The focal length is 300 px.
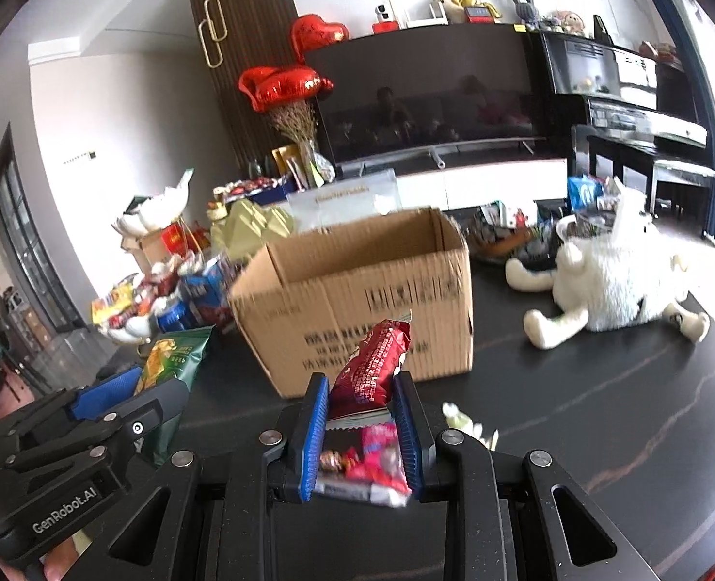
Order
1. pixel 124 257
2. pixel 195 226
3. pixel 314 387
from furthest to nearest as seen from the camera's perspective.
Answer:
pixel 195 226 > pixel 124 257 > pixel 314 387

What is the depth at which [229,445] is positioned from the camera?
0.976ft

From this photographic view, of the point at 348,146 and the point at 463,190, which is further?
the point at 348,146

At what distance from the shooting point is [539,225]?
43.9cm

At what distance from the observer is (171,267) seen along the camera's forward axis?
0.58 m

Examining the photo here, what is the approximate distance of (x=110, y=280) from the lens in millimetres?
1682

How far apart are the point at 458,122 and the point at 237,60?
1.35 metres

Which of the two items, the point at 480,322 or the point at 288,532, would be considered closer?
the point at 288,532

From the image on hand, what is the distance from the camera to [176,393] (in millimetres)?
123

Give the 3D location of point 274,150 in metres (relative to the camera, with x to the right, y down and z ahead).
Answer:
(-0.474, -0.805, 1.531)

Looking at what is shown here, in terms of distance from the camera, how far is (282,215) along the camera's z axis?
0.56m

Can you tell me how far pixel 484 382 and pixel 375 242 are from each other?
0.22 meters

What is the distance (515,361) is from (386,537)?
23.4cm

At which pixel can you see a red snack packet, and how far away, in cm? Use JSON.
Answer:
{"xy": [371, 369], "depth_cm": 11.6}

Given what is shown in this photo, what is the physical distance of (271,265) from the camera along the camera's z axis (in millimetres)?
393

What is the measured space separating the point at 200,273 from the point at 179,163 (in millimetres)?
2845

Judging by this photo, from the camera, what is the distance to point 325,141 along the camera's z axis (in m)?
1.48

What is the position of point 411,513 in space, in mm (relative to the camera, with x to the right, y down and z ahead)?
(45, 188, 199)
